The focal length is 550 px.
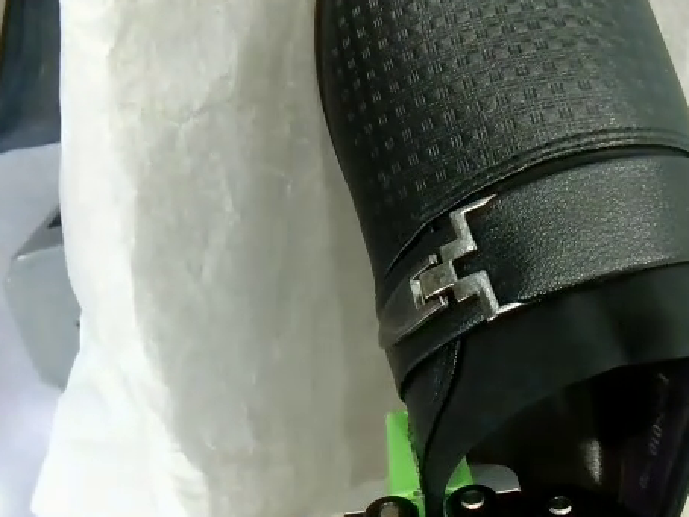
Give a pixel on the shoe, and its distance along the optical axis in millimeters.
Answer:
[503,112], 106 millimeters

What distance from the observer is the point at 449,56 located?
0.110 meters

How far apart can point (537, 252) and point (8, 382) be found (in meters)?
1.561

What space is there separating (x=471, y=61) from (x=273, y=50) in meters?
0.047

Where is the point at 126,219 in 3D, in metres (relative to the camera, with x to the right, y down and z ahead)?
(-0.044, -0.009, 0.107)

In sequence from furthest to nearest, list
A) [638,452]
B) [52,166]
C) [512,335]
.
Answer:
[52,166], [638,452], [512,335]

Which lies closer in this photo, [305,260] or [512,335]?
[512,335]

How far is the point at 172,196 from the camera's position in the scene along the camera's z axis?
0.376ft

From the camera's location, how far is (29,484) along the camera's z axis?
1.428 meters

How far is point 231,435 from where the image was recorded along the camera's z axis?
0.462 feet

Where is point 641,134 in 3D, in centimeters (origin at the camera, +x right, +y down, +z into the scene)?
(6.0, -2.6, 9.9)

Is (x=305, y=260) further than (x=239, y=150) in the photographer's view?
Yes

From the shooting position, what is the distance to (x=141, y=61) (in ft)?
0.332

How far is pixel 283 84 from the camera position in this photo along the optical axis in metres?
0.131

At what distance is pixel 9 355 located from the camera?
4.123 ft

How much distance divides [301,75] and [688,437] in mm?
132

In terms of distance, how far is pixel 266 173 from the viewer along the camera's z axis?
0.134m

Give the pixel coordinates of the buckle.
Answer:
(446,267)

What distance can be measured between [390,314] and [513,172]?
41mm
